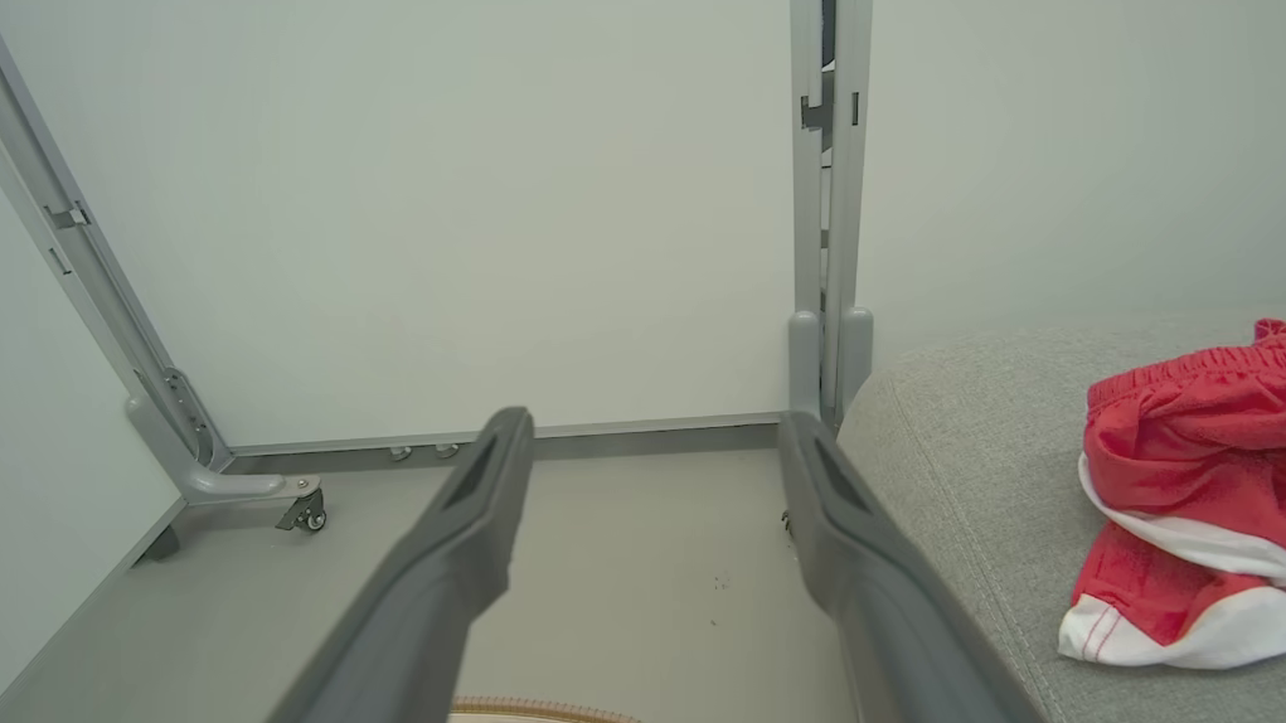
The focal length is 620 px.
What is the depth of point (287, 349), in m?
0.933
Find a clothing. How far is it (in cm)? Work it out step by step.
Pixel: (1262, 445)
Edge pixels: (1248, 347), (1248, 661)
Apparent size = 661 - 347 = 314 px
Real size ~ 13.0 cm
Depth = focal length * real size / apparent size = 620 * 13.0 / 314 = 25.7 cm
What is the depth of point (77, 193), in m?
0.831
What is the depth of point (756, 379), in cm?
88.7
